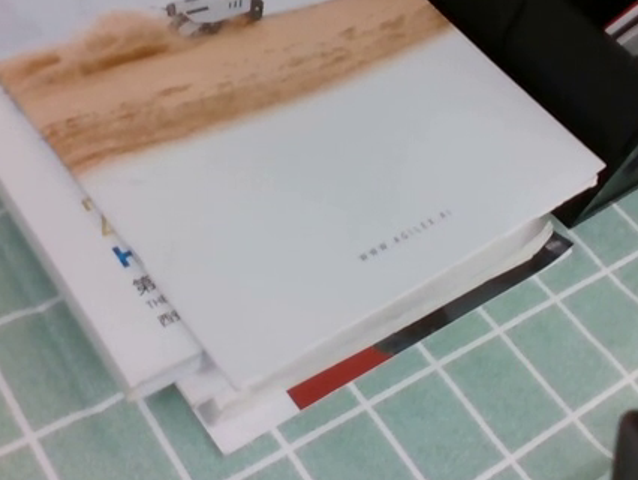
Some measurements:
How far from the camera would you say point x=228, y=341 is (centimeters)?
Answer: 31.5
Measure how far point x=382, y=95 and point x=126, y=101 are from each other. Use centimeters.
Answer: 11.7
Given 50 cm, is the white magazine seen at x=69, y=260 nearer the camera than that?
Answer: Yep
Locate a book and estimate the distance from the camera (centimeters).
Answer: x=279, y=108, 39.2 cm
